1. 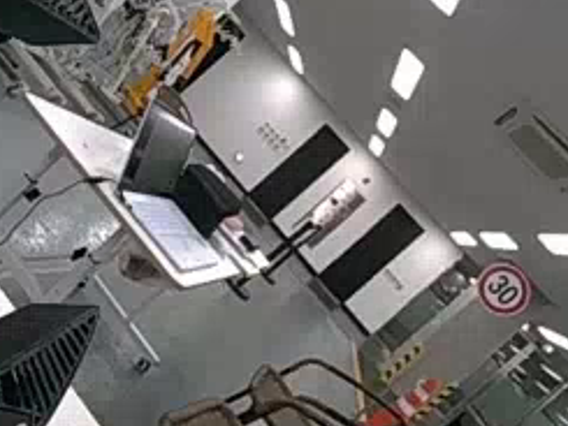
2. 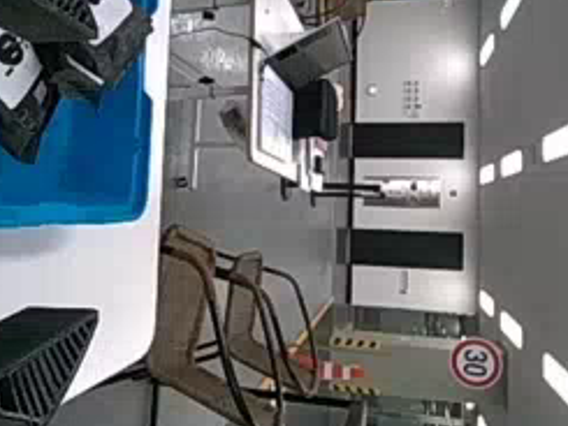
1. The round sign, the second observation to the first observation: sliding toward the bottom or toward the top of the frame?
toward the top
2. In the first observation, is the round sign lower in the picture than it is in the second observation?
no
